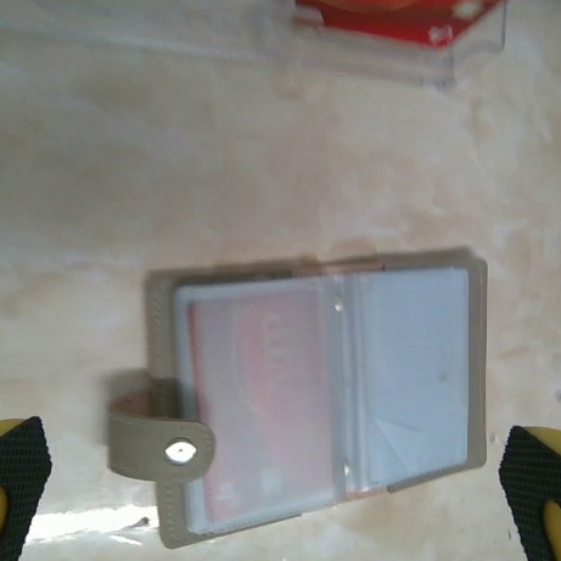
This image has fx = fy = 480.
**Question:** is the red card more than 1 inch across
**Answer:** Yes

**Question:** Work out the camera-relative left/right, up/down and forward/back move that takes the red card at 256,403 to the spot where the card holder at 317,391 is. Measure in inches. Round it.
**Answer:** right: 1 / up: 0 / forward: 0

